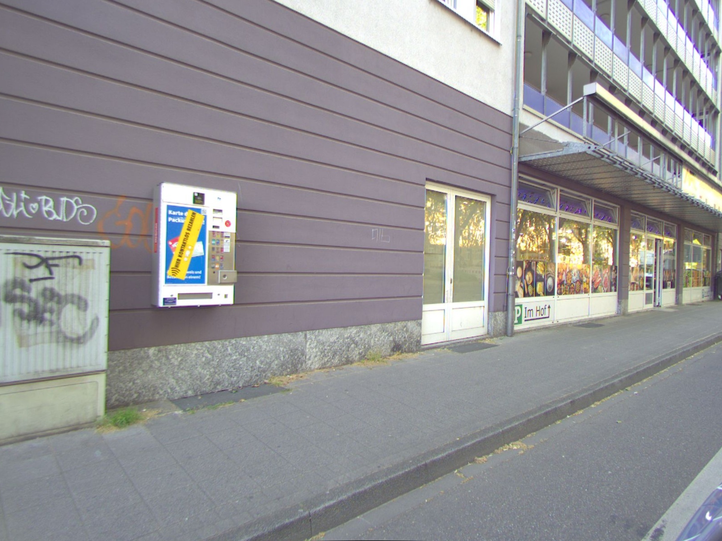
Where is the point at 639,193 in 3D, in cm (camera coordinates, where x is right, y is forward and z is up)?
(743, 1175, 197)

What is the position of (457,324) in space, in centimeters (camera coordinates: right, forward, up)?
(159, 734, -85)

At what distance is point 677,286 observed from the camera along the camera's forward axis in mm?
16409

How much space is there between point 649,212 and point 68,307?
15.6 meters

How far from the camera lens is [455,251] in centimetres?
726

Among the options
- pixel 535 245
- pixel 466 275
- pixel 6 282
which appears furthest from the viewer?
pixel 535 245

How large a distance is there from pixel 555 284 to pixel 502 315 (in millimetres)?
2413

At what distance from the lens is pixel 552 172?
30.1 ft

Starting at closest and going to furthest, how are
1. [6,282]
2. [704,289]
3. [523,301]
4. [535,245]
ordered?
[6,282] < [523,301] < [704,289] < [535,245]

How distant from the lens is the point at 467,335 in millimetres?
7443

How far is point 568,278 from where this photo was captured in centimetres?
1015

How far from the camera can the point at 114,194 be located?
3814mm

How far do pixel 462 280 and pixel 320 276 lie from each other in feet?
10.1

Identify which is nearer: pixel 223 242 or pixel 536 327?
pixel 223 242

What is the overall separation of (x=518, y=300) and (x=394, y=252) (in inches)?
145

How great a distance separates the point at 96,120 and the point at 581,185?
9755mm

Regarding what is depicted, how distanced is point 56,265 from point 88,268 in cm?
20

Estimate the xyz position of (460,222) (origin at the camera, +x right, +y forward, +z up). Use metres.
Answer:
(1.66, 7.38, 0.77)

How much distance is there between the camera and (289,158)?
4.96 m

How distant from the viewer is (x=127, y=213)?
3.90 m

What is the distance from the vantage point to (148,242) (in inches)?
158

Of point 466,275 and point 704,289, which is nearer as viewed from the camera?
point 466,275

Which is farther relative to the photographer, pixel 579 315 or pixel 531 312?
pixel 579 315
